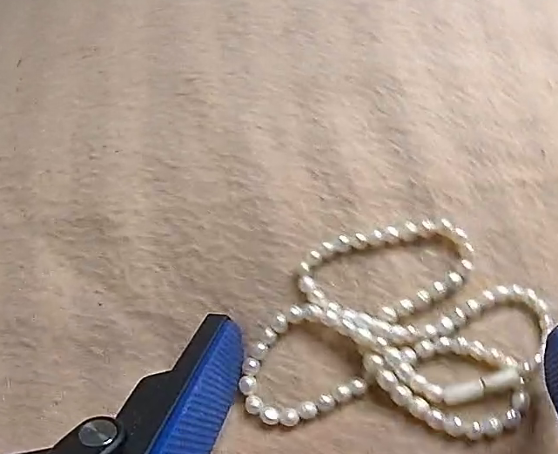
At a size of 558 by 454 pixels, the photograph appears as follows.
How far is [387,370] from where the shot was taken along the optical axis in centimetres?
11.9

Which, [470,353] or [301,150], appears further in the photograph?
[301,150]

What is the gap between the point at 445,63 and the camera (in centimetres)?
15.5

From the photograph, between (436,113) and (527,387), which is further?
(436,113)

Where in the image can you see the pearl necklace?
(402,336)

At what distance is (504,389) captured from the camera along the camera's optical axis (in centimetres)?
11.9

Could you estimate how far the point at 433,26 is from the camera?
0.161 m

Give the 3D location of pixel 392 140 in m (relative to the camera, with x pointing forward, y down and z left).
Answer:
(0.144, -0.024, -0.031)

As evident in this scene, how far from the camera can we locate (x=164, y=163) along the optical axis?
0.140 meters

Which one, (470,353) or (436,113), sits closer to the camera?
(470,353)

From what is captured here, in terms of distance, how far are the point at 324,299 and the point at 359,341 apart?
0.013 m

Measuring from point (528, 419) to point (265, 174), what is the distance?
0.301ft

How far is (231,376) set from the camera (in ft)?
0.379

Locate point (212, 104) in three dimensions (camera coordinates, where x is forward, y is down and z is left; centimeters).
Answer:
(14.7, -3.4, 1.9)

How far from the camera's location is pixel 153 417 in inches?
3.42

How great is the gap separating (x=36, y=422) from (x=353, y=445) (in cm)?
7.6

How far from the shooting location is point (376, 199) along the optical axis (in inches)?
5.42

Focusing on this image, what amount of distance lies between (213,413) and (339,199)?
0.207ft
